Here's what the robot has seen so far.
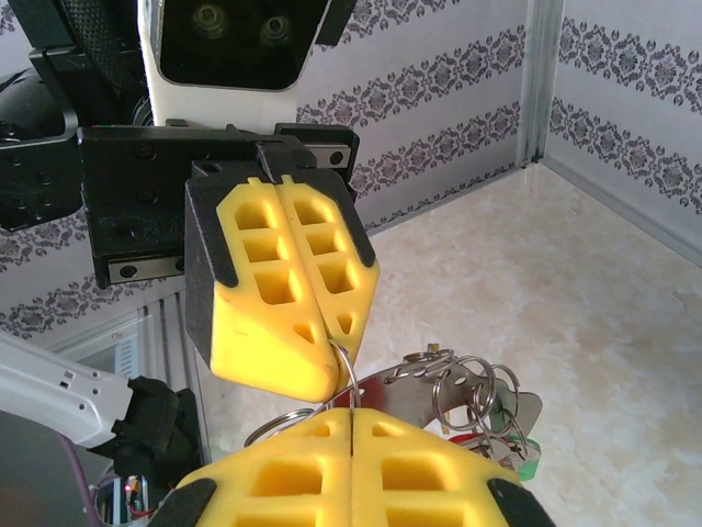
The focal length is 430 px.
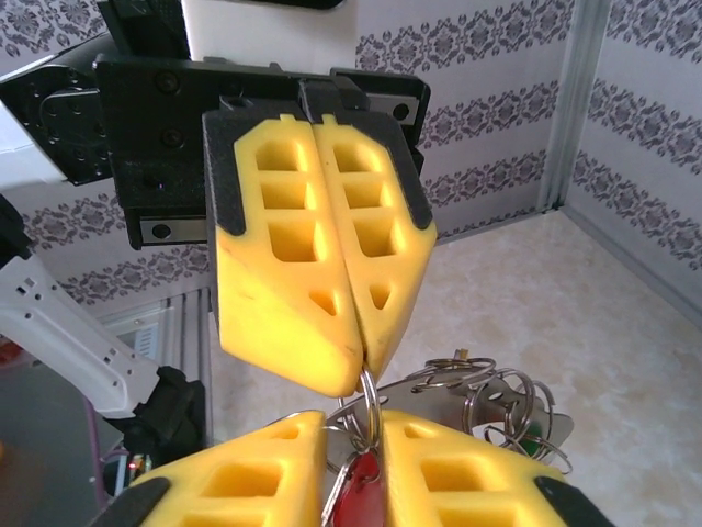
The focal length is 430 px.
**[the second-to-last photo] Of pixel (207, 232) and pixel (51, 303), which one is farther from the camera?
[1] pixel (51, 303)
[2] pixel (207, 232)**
[1] pixel (51, 303)

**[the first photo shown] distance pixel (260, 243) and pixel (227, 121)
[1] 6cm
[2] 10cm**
[1] 6cm

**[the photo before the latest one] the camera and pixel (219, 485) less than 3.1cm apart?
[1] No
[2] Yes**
[1] No

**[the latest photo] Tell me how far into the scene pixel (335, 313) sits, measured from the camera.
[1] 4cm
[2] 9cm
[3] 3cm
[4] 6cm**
[2] 9cm

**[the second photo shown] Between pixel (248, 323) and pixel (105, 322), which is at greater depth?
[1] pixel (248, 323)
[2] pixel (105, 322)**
[2] pixel (105, 322)

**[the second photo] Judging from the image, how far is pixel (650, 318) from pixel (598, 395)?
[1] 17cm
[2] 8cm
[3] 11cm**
[1] 17cm

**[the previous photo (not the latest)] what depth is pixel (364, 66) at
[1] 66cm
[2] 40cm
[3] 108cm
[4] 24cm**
[1] 66cm

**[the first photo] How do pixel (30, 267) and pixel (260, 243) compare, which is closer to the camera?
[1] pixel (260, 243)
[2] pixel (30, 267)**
[1] pixel (260, 243)

